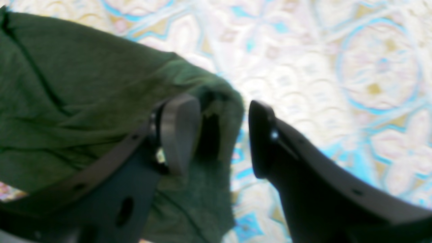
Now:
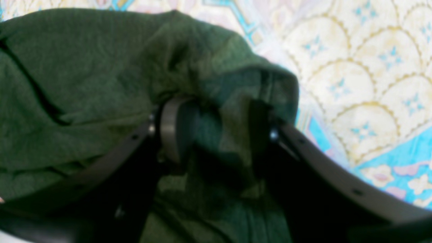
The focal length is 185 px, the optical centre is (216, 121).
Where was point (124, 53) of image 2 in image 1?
[132, 71]
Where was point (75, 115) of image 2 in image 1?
[78, 107]
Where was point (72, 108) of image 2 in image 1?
[75, 101]
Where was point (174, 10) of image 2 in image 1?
[174, 51]
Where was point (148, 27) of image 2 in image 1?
[154, 59]
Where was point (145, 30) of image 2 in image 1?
[152, 60]
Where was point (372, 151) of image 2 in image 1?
hidden
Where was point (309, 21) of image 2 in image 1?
[254, 79]
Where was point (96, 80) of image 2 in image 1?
[104, 84]
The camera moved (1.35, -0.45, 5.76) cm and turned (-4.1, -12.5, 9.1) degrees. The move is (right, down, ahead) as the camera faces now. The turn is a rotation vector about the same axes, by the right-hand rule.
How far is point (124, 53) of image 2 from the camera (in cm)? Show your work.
In image 1: (132, 71)
Lens distortion: small
With the camera's turn undone = (132, 71) rotated by (4.1, 12.5, -9.1) degrees = (168, 71)
Parallax in x = 168 - 124 = 44 px
Pixels from centre = 168 - 216 = -48 px
Depth = (focal length · move right - pixels from centre · move ahead) / parallax = (185 · 1.35 - (-48) · 5.76) / 44 = (249.75 - (-276.48)) / 44 = 526.23 / 44 = 12.0 cm
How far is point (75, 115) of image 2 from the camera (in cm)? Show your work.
In image 1: (78, 107)
Lens distortion: small
With the camera's turn undone = (78, 107) rotated by (4.1, 12.5, -9.1) degrees = (131, 113)
Parallax in x = 131 - 75 = 56 px
Pixels from centre = 131 - 216 = -85 px
Depth = (focal length · move right - pixels from centre · move ahead) / parallax = (185 · 1.35 - (-85) · 5.76) / 56 = (249.75 - (-489.6)) / 56 = 739.35 / 56 = 13.2 cm
